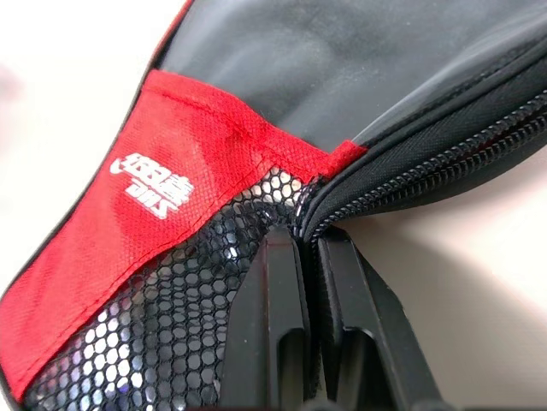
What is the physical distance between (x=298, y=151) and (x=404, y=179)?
0.038 metres

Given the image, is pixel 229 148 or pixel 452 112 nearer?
pixel 452 112

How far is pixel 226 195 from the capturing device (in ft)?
0.354

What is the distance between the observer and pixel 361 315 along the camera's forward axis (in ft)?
0.202

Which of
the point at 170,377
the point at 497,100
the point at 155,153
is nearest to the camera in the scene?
the point at 497,100

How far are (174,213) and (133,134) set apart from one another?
0.046 meters

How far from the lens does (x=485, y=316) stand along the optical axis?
8.1 centimetres

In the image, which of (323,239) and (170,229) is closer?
(323,239)

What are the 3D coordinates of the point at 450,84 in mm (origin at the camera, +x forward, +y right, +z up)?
(73, 40, 27)

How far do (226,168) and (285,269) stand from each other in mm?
51

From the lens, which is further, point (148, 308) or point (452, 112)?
point (148, 308)

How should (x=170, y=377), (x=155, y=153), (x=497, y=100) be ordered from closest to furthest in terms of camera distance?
1. (x=497, y=100)
2. (x=170, y=377)
3. (x=155, y=153)

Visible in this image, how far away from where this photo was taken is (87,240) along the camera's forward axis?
12.6cm

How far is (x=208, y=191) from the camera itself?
0.110 m

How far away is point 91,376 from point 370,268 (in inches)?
3.50

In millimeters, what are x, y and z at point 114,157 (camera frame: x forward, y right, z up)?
(137, -63, 19)

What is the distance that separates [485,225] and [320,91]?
64 millimetres

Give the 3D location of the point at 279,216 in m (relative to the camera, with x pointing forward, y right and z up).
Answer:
(0.100, 0.003, -0.003)

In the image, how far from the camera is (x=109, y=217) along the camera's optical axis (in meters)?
0.123

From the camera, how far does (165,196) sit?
0.116 metres

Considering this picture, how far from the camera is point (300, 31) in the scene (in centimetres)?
12.2

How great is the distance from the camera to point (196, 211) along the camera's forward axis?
0.358ft

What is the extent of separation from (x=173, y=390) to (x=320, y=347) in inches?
1.81
